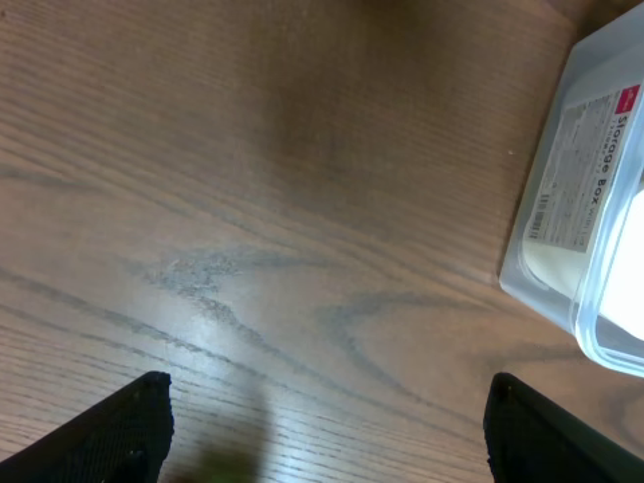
In your own frame, how far and which ways do you need to move to touch the container seen at (621,67)? -> right by 146 millimetres, up by 57 millimetres, forward by 160 millimetres
